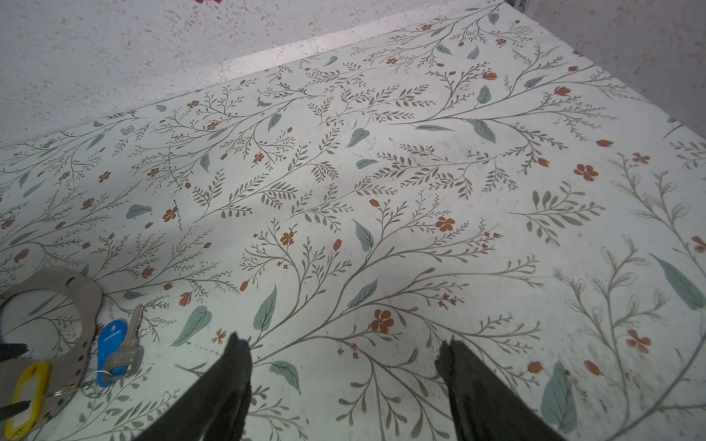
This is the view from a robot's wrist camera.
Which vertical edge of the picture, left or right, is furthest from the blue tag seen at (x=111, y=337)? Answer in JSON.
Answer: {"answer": "right"}
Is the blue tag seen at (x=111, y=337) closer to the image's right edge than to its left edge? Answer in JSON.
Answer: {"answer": "no"}
